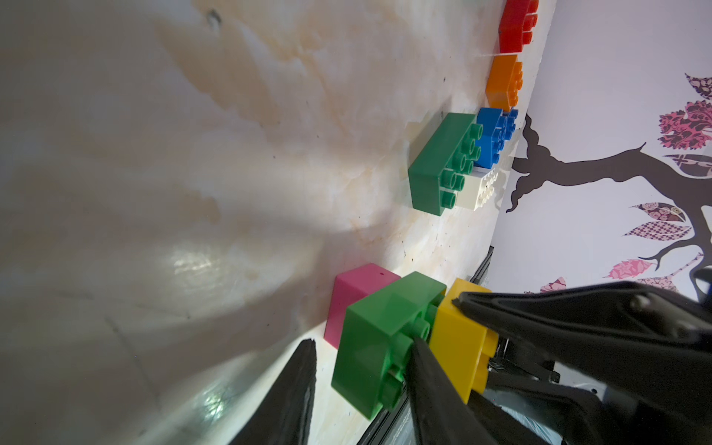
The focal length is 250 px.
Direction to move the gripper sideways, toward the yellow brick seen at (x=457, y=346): right.
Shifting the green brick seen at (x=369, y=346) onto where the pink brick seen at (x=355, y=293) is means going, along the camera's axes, 5 mm to the left, 10 mm up and 22 mm forward.
